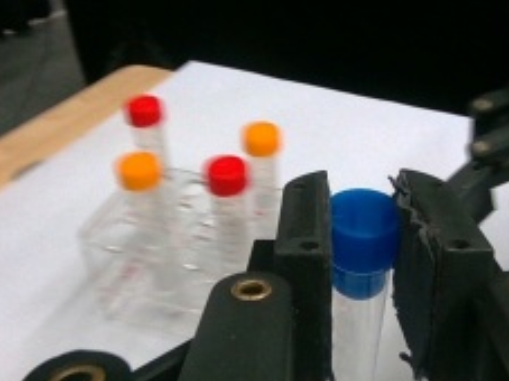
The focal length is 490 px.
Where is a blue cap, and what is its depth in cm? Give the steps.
Location: (364, 207)
Edge pixels: (363, 188), (368, 296)
Span in the image = √((368 - 363)² + (296 - 188)²) = 108 px
Real span ≈ 2.1 cm
Distance = focal length × real span / span in the image = 490 × 2.1 / 108 = 9.5 cm
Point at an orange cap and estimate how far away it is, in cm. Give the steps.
Location: (140, 164)
Edge pixels: (117, 171), (160, 171)
Span in the image = 160 - 117 = 43 px
Real span ≈ 2.0 cm
Distance = focal length × real span / span in the image = 490 × 2.0 / 43 = 22.8 cm
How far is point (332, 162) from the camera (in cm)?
45.9
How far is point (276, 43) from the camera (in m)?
1.170
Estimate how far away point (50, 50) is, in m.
2.166
